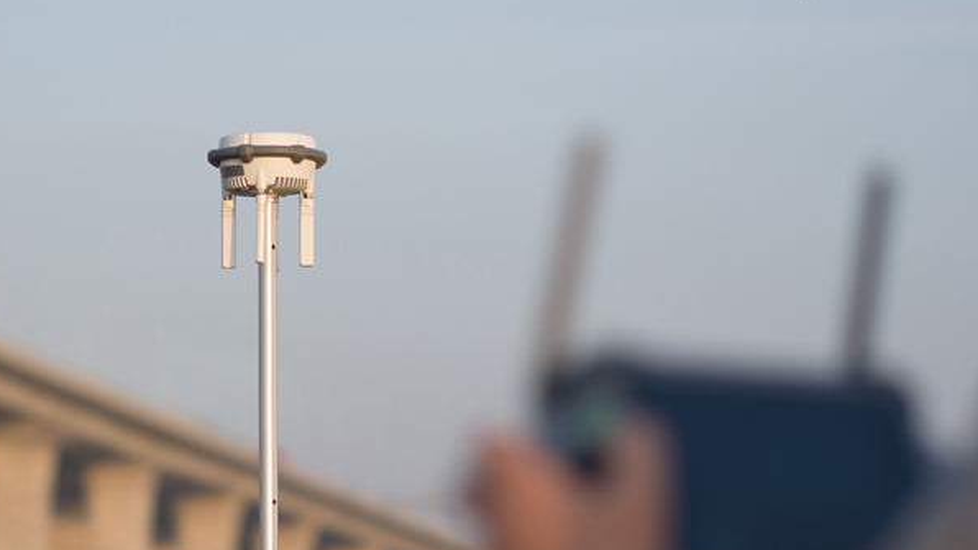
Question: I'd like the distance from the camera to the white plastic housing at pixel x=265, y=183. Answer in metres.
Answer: 4.86

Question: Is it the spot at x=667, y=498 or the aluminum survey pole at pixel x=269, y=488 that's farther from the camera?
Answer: aluminum survey pole at pixel x=269, y=488

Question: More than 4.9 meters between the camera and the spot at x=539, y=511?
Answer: Nope.

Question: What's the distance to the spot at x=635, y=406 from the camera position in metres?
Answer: 2.03

